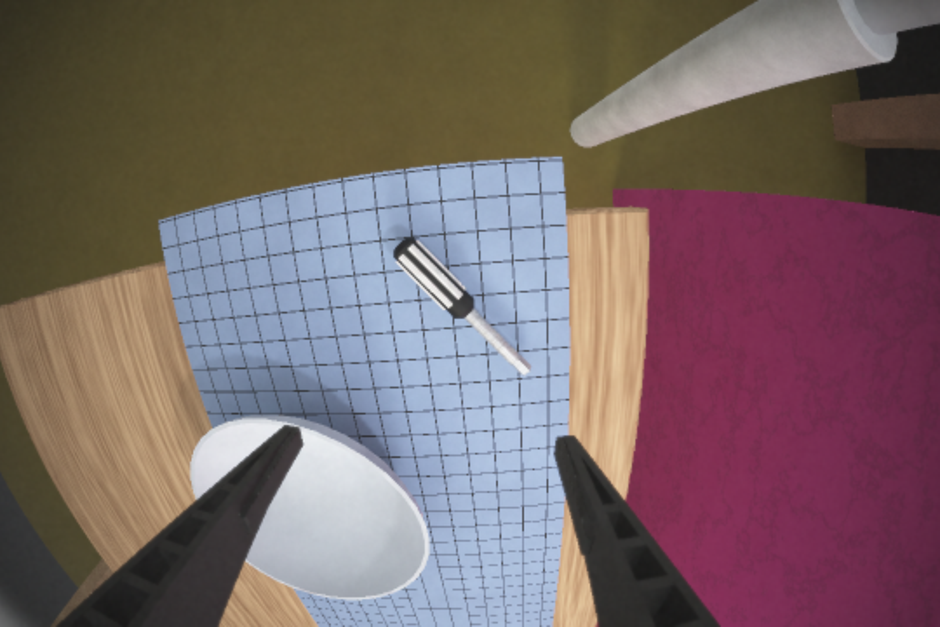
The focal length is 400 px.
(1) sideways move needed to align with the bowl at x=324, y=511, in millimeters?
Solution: left: 98 mm
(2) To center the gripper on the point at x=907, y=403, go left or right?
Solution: right
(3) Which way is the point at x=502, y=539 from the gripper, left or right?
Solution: right
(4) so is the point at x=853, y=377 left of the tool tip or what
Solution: no
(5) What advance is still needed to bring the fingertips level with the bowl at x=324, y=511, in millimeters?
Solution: 123 mm
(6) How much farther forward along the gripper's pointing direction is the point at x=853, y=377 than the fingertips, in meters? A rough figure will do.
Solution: 0.16 m
